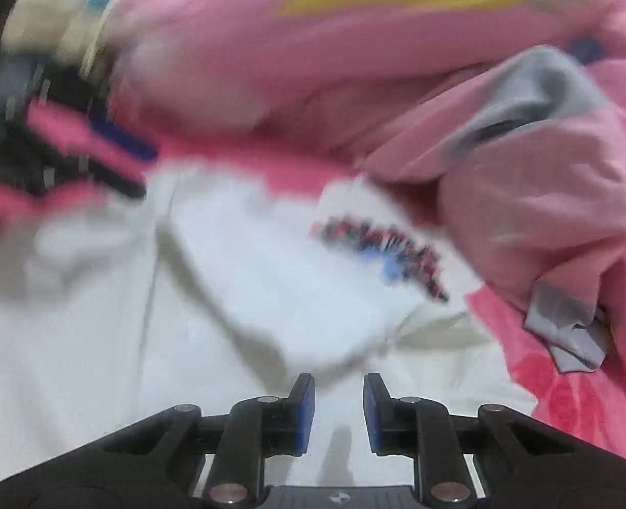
Prompt: please estimate depth for the point at (485, 271)
Response: Looks like 33.6 centimetres.

Prompt: How far into the scene is the point at (170, 64), counting from the camera?
Response: 35.7 centimetres, roughly.

Prompt: Is the camera closer to the point at (624, 142) than to the point at (406, 2)? Answer yes or no.
Response: Yes.

Prompt: In terms of depth, which comes first from the camera: the point at (86, 297) or the point at (416, 3)?
Response: The point at (86, 297) is in front.

Prompt: What's the distance from my viewpoint to the point at (378, 8)?
Response: Depth: 30.0 centimetres.

Prompt: What is the true 3D distance from the point at (170, 64) to the point at (86, 297)?
Response: Straight line: 27.3 centimetres.

